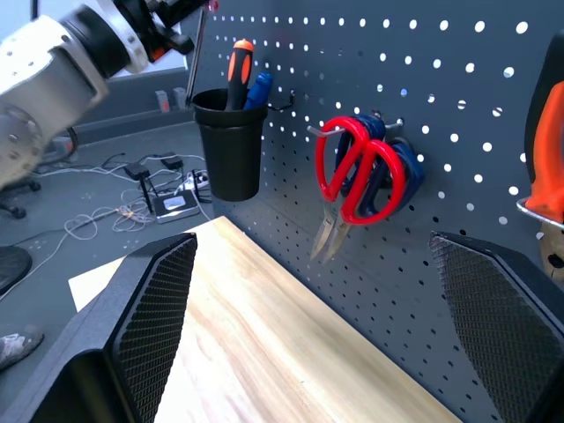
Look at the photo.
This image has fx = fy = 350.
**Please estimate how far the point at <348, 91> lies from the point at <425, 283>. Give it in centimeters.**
19.1 cm

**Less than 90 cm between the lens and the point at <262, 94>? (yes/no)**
yes

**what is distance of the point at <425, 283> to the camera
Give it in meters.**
0.326 m

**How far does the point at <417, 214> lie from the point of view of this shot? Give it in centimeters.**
29.2 cm

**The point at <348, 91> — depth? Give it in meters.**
0.304 m

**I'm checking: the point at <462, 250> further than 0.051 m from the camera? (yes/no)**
yes

